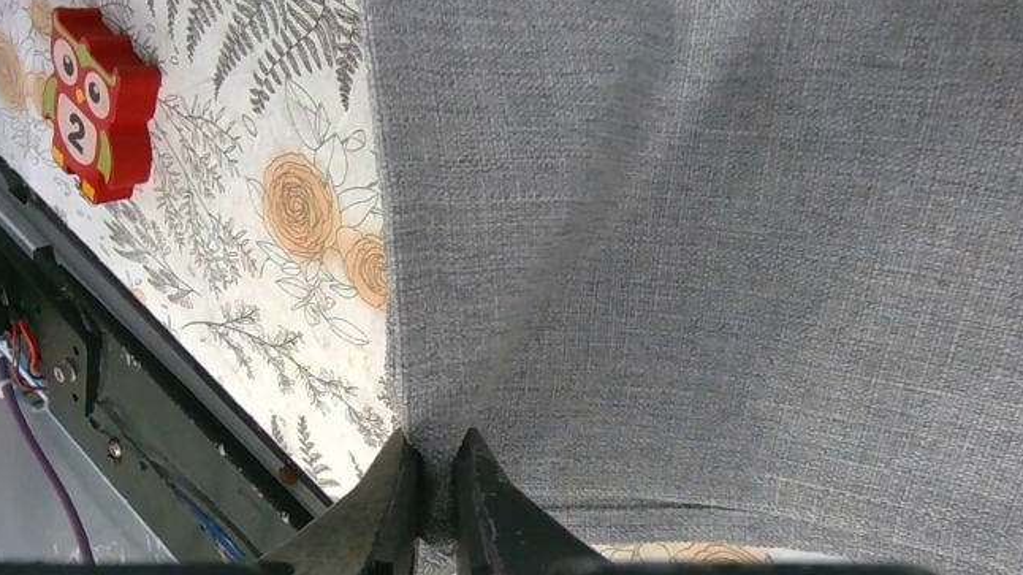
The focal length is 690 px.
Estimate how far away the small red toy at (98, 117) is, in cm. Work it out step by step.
Physical span: about 7.3 cm
Endpoints: (90, 200), (107, 26)
Span in pixels = sqrt((107 - 90)^2 + (200 - 26)^2) = 175 px
Depth = focal length * physical span / span in pixels = 690 * 7.3 / 175 = 28.8 cm
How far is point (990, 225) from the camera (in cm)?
13.4
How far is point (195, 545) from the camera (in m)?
0.40
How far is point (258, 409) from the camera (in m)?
0.31
